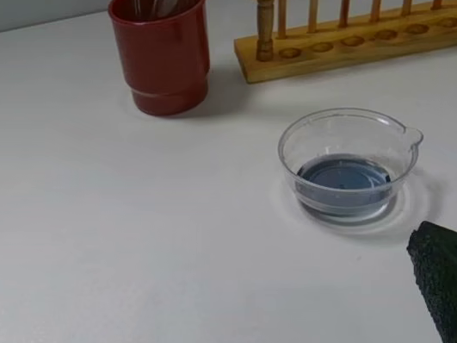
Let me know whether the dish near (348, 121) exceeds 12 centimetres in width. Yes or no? no
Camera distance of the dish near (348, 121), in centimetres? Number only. 41.6
